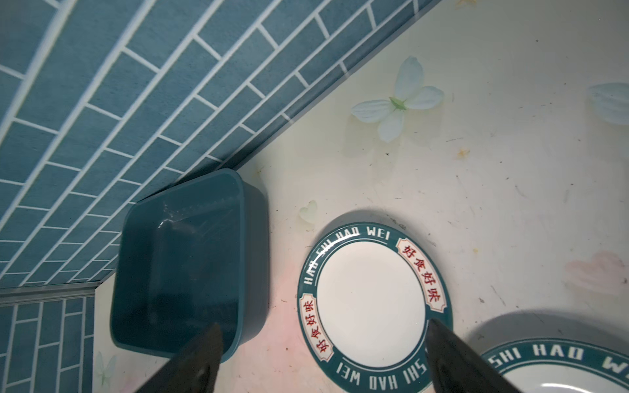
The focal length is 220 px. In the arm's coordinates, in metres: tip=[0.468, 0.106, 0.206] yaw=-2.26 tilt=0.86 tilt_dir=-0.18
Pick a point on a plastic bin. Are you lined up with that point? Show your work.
Plastic bin: pixel (193, 272)
Where the gripper would land, going straight down: (400, 290)
Offset right in the picture ≈ -0.386 m
Offset up in the picture ≈ 0.012 m
Picture right, in the arm's axes = (cos(yaw), sin(yaw)) = (cos(-2.26), sin(-2.26)) = (-0.636, -0.772)
Picture up, in the arm's axes = (-sin(yaw), cos(yaw)) = (0.772, -0.636)
Move = offset right × picture right + offset up × picture up = -0.386 × (-0.636, -0.772) + 0.012 × (0.772, -0.636) = (0.255, 0.290) m
New position = tip + move = (0.468, 0.106) + (0.255, 0.290) = (0.723, 0.396) m
Length of the move = √(0.255² + 0.290²) = 0.386 m
Lined up (within 0.02 m)? 0.386 ≥ 0.02, so no
